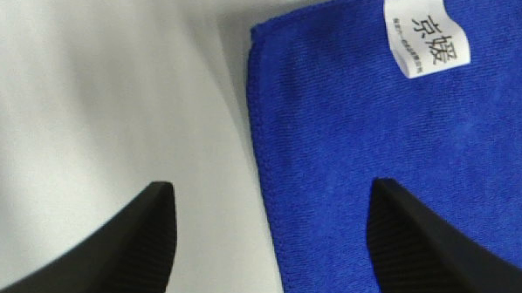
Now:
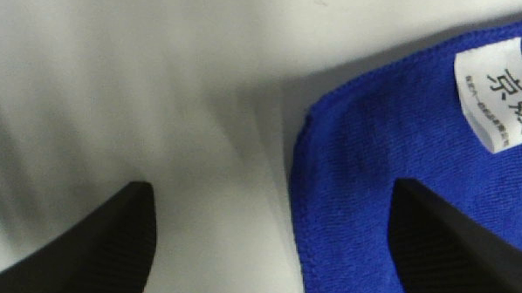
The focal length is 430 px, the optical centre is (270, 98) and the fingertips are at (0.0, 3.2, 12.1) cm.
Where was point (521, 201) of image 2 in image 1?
[447, 133]
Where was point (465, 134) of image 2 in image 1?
[396, 70]
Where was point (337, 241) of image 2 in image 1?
[287, 151]
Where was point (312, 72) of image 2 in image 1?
[265, 6]
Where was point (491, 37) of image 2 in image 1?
out of view
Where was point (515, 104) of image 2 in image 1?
[430, 40]
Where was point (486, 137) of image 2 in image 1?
[404, 65]
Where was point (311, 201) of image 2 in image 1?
[265, 114]
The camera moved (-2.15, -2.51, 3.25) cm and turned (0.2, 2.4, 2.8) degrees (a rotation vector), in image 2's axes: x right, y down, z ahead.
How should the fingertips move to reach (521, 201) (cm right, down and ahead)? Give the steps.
Match in image 1: (447, 133)
Lens distortion: small
Corrected for the turn = (447, 133) rotated by (-0.2, -2.4, -2.8) degrees = (428, 126)
Parallax in x = 428 - 521 = -93 px
Pixels from centre = 428 - 270 = 158 px
Depth = (focal length × move right - pixels from centre × move ahead) / parallax = (430 × (-2.15) - 158 × 3.25) / (-93) = (-924.5 - 513.5) / (-93) = -1438 / (-93) = 15.5 cm
Right of the camera = (x - centre x) × depth / focal length = (521 - 270) × 15.5 / 430 = 9.0 cm
Down from the camera = (y - centre y) × depth / focal length = (201 - 98) × 15.5 / 430 = 3.7 cm
From the fingertips = (right, down, depth) - fingertips = (9.0, 3.7, 15.5) - (0.0, 3.2, 12.1) = (9.0, 0.5, 3.4) cm
Between the fingers? no
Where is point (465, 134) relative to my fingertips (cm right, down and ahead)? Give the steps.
Match in image 1: (396, 70)
Lens distortion: small
Corrected for the turn = (396, 70) rotated by (-0.2, -2.4, -2.8) degrees = (375, 66)
Parallax in x = 375 - 465 = -90 px
Pixels from centre = 375 - 270 = 105 px
Depth = (focal length × move right - pixels from centre × move ahead) / parallax = (430 × (-2.15) - 105 × 3.25) / (-90) = (-924.5 - 341.25) / (-90) = -1265.75 / (-90) = 14.1 cm
Right of the camera = (x - centre x) × depth / focal length = (465 - 270) × 14.1 / 430 = 6.4 cm
Down from the camera = (y - centre y) × depth / focal length = (134 - 98) × 14.1 / 430 = 1.2 cm
From the fingertips = (right, down, depth) - fingertips = (6.4, 1.2, 14.1) - (0.0, 3.2, 12.1) = (6.4, -2.0, 2.0) cm
Between the fingers? no
